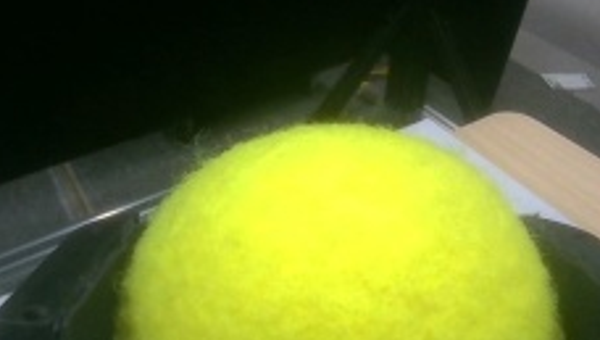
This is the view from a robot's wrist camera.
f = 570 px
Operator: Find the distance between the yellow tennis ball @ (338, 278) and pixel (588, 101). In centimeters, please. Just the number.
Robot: 181.3
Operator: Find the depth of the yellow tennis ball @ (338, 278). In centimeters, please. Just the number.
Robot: 6.9
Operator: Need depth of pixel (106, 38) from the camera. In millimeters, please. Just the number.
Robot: 1159
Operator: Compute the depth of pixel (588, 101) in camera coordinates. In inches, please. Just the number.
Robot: 66.0
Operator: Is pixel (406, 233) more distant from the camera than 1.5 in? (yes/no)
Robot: yes
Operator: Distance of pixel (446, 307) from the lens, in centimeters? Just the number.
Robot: 7.0
